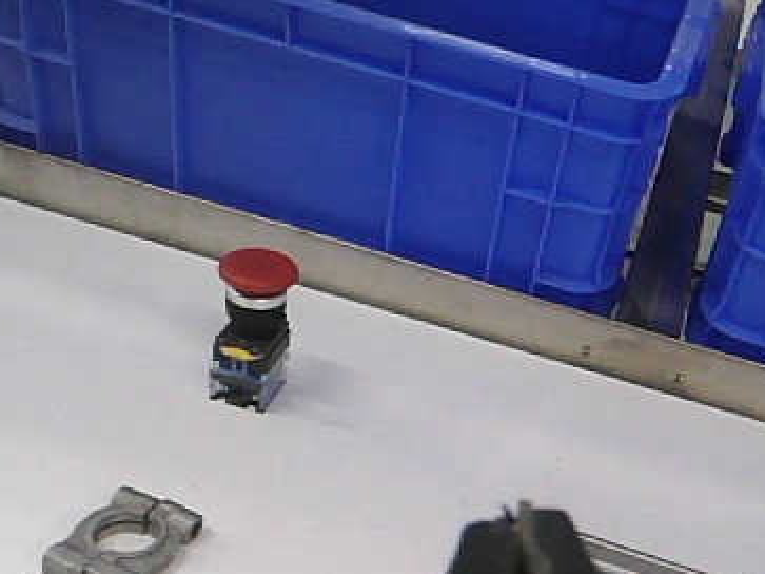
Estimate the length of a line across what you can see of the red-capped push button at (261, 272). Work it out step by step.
True span ≈ 3.7 cm
Opposite edges: (220, 272), (298, 272)
Span in the image = 298 - 220 = 78 px
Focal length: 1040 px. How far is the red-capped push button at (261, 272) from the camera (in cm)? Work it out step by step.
Depth = focal length · true span / span in the image = 1040 · 3.7 / 78 = 49.3 cm
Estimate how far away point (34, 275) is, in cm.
60.0
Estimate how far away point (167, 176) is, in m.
0.652
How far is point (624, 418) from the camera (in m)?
0.593
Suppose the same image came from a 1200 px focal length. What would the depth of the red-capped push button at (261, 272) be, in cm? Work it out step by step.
Depth = focal length · true span / span in the image = 1200 · 3.7 / 78 = 56.9 cm
